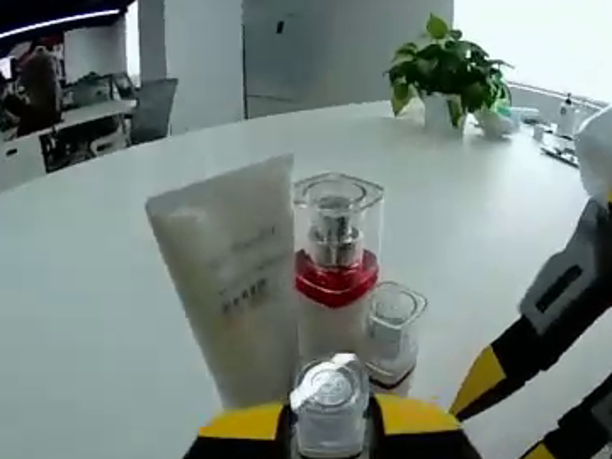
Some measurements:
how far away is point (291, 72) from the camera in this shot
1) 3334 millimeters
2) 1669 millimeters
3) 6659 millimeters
1)
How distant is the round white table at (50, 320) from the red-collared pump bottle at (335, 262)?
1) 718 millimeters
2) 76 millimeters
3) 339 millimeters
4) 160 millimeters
3)
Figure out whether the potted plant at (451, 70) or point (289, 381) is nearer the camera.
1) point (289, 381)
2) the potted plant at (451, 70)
1)
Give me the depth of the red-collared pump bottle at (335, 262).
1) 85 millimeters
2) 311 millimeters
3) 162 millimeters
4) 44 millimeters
3)
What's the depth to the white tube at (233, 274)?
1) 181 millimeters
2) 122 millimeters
2)
